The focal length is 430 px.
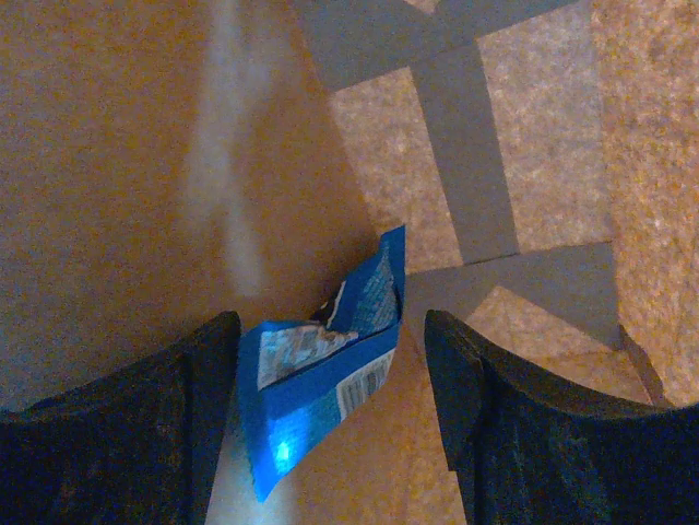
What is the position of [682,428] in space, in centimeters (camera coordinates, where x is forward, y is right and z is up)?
(4.0, 3.1, -1.6)

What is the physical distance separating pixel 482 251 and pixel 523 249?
2.2 cm

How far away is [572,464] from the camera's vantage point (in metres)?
0.06

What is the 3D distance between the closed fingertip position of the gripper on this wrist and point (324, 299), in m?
0.05

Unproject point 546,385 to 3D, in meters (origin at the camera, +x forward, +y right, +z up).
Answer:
(0.081, 0.037, -0.023)

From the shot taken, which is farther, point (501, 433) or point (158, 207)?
point (158, 207)

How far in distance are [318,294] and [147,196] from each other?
0.09 m

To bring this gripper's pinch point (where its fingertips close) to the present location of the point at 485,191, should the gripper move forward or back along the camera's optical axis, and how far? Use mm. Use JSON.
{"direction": "forward", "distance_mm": 80}

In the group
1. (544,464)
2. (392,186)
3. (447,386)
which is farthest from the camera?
(392,186)

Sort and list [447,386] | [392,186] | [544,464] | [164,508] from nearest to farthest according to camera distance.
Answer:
[544,464], [164,508], [447,386], [392,186]

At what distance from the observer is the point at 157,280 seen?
0.13 metres

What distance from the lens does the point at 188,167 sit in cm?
14.2

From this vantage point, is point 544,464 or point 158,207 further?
point 158,207

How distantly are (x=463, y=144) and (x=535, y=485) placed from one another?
184 millimetres

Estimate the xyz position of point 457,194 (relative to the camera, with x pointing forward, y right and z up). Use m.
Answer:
(0.233, 0.057, 0.038)

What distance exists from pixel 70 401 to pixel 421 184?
7.69 inches

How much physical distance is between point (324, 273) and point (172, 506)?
0.13 meters

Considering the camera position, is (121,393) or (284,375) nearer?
(121,393)

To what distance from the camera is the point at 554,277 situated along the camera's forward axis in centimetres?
24.1

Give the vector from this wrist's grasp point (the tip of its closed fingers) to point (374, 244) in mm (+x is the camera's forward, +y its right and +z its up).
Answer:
(99, 20, 30)

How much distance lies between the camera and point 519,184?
0.731 ft

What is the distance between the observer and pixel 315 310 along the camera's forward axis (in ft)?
0.64

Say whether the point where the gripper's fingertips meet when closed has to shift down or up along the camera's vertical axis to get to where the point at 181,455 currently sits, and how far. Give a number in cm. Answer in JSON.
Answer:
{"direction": "down", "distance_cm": 2.4}

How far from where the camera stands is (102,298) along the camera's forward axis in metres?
0.11

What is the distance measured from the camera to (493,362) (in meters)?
0.09

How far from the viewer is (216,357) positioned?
4.71 inches

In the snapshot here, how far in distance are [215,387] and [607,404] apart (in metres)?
0.09
